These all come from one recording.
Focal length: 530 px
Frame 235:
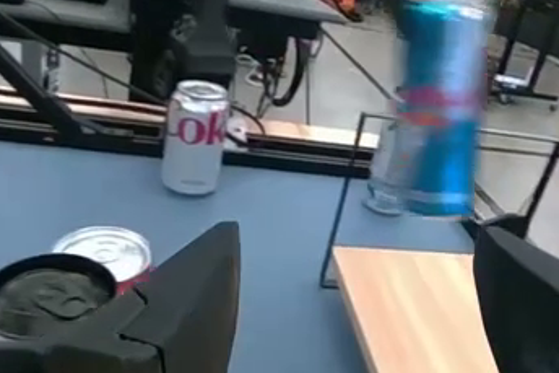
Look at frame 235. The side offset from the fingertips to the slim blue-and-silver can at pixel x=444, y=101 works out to 6.9 cm right.
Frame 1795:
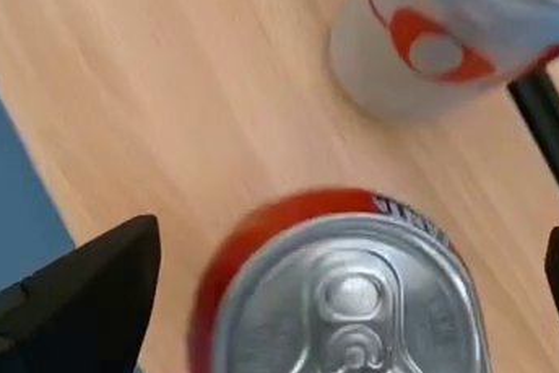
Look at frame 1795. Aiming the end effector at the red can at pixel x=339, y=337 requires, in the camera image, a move down.
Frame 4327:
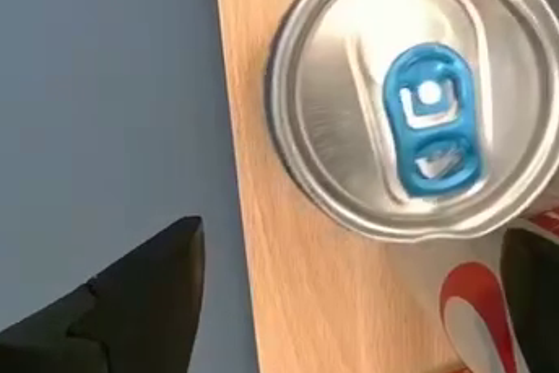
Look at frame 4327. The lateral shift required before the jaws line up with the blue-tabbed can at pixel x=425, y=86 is 1.3 cm right.
